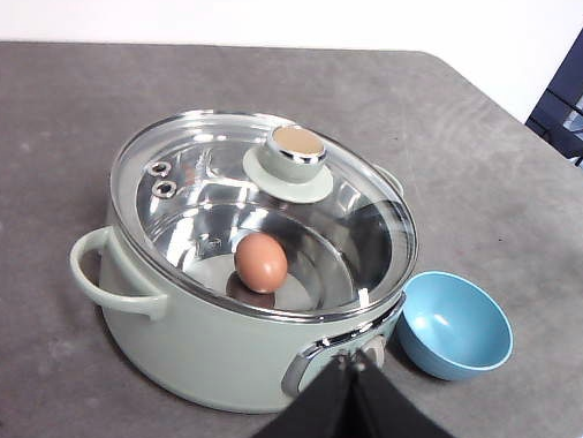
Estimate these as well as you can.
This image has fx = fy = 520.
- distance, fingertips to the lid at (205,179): 14 inches
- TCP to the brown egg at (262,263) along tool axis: 11 inches
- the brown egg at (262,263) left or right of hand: Left
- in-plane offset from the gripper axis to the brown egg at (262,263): 3 inches left, then 3 inches down
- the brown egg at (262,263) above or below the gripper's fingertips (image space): Above
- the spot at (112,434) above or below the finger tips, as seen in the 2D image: Below
